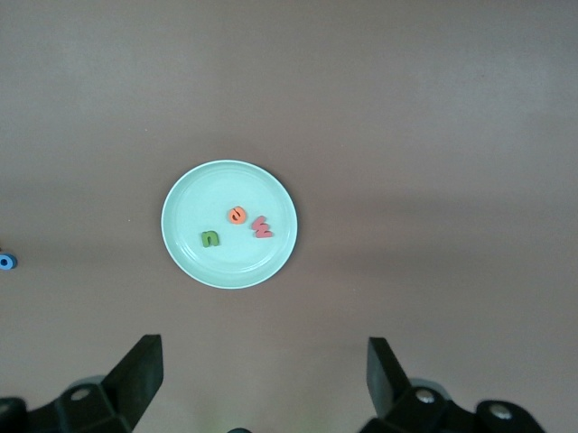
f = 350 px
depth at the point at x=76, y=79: 0.476 metres.
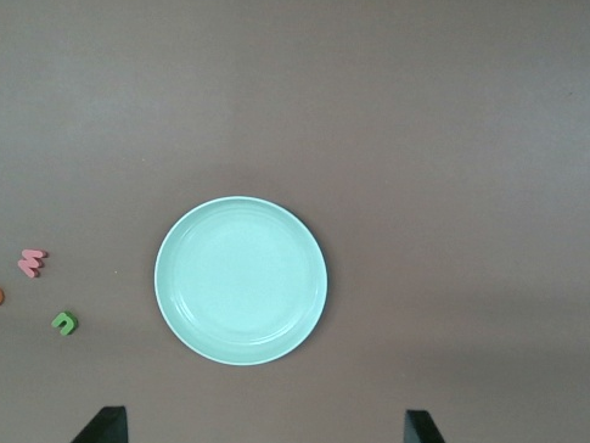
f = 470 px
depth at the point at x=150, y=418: 0.586 metres.
